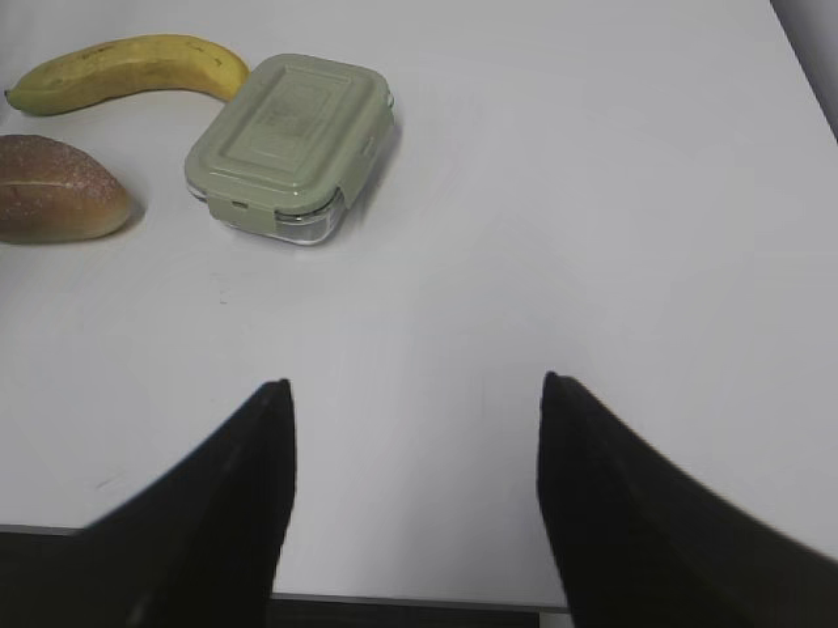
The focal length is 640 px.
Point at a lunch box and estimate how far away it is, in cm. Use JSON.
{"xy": [291, 145], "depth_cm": 40.4}
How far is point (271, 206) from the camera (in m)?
0.380
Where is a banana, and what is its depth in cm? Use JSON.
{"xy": [126, 67], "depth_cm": 50.1}
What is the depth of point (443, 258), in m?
0.424
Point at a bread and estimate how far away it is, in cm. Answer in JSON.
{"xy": [59, 189], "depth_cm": 39.9}
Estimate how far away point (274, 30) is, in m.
0.572
